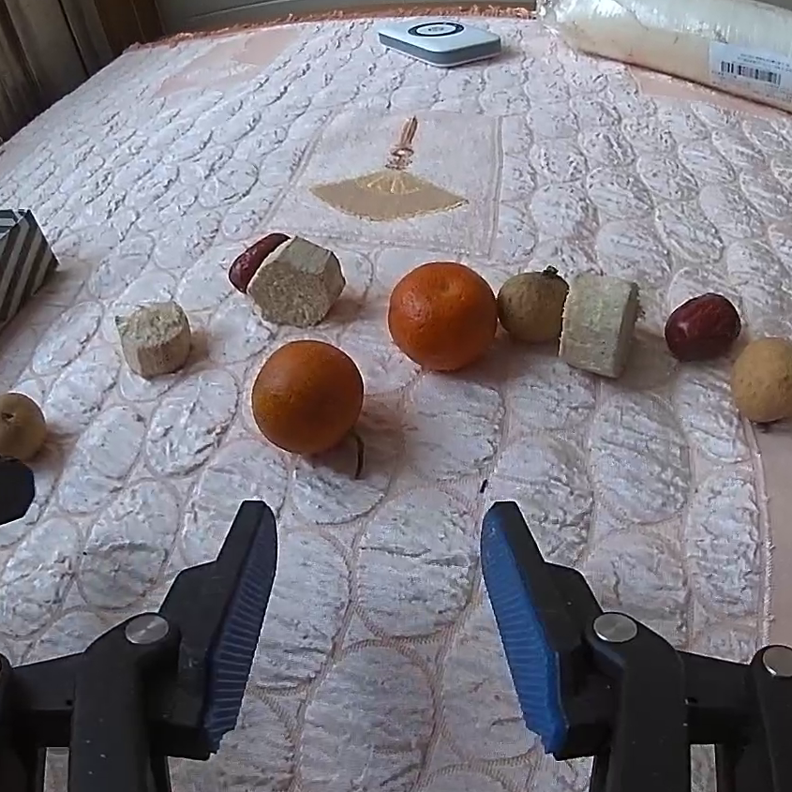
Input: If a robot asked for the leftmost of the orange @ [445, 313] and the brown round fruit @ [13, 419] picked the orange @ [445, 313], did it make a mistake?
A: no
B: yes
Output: B: yes
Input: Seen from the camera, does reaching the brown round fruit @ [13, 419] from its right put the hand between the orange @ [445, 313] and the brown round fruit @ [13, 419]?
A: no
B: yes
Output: B: yes
